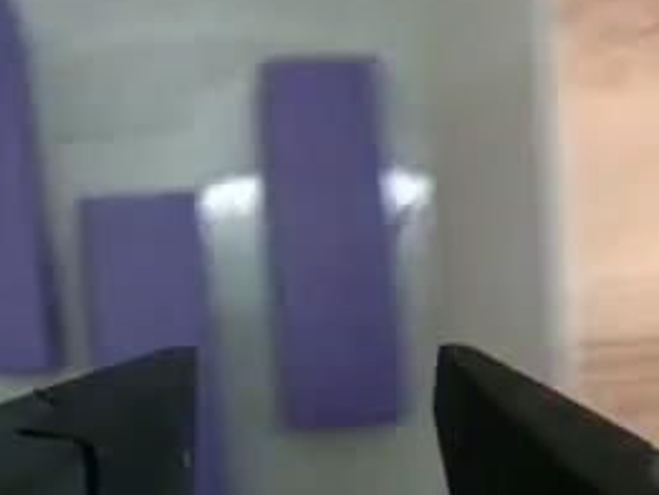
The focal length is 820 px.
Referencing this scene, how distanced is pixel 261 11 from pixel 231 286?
0.064 metres

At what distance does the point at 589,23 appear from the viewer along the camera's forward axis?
0.668 feet

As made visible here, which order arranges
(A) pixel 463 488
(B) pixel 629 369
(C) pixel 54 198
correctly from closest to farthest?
(A) pixel 463 488
(C) pixel 54 198
(B) pixel 629 369

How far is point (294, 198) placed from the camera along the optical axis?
0.177 meters

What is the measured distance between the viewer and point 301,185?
0.178 meters

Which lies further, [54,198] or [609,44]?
[609,44]

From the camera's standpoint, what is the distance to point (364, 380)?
0.176 meters

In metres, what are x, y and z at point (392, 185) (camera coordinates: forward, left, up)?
(0.186, -0.013, 0.014)

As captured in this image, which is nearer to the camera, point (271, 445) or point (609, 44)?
point (271, 445)

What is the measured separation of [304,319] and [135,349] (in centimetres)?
3.6

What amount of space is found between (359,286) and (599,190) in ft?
0.210

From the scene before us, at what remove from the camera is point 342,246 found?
17.8 cm

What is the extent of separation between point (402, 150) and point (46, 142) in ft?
0.263

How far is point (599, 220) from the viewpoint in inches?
7.77

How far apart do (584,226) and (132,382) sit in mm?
135

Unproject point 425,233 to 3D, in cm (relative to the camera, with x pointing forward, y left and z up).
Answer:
(19.0, -2.1, 0.3)

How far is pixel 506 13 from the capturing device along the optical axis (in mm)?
201

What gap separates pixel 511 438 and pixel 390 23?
5.22 inches

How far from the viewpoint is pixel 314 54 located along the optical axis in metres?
0.189

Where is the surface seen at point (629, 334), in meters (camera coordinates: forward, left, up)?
(0.195, -0.068, -0.020)

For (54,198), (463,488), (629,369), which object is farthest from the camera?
(629,369)

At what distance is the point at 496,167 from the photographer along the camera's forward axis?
195mm

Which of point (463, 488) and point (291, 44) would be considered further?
point (291, 44)
